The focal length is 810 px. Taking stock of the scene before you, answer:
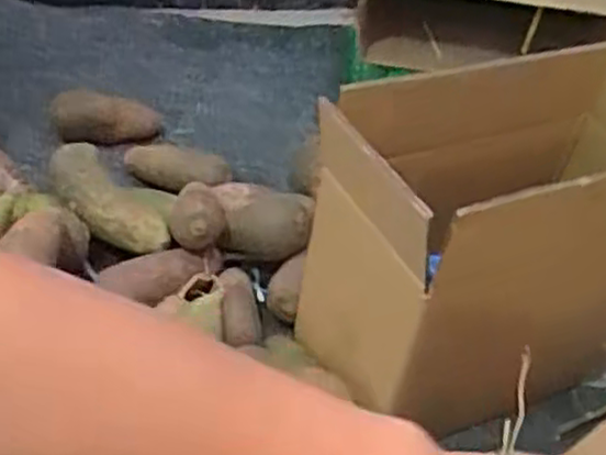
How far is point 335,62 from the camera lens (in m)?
1.38

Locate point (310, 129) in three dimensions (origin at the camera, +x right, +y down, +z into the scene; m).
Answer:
(0.010, -0.141, 1.160)

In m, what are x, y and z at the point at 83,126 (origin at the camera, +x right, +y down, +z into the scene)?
(-0.329, -0.151, 1.195)

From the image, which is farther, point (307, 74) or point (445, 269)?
point (307, 74)

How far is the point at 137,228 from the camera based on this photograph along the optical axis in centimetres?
97.8

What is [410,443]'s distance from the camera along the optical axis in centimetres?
31.1

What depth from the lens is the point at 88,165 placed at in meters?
1.00

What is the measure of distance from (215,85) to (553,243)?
2.610 ft

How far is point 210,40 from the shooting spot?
1386 mm

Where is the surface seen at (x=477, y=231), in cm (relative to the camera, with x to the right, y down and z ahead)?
(14.0, 0.3, 66.1)

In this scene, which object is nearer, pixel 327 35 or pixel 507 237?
pixel 507 237

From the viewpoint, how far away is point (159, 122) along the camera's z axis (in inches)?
46.78

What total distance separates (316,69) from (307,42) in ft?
0.20

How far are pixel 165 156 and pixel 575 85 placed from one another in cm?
55.3

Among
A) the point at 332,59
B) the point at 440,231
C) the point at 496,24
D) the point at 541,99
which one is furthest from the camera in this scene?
the point at 332,59

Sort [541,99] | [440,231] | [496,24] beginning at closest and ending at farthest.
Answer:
[440,231] < [541,99] < [496,24]

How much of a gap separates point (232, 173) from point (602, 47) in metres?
0.51

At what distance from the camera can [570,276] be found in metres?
0.78

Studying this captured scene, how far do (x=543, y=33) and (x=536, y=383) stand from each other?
0.51m

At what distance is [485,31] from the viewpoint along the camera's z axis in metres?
1.19

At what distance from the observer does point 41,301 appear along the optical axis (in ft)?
0.81

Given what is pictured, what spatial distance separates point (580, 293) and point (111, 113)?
0.71 m

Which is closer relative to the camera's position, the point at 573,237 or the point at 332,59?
the point at 573,237
